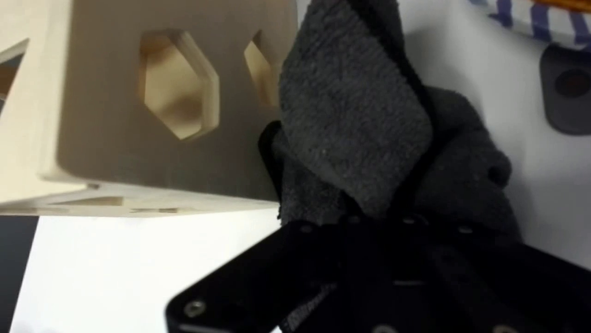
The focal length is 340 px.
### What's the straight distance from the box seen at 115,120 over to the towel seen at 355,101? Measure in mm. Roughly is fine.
82 millimetres

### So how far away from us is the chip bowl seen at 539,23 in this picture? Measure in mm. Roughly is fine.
131 millimetres

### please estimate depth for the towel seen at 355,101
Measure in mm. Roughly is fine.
130 millimetres

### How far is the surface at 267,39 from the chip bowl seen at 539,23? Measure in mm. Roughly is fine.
124 millimetres

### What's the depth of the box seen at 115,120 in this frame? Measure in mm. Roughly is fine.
99 millimetres

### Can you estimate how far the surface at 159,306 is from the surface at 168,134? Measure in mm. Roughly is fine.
181 millimetres

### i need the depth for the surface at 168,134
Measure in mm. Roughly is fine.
115 millimetres

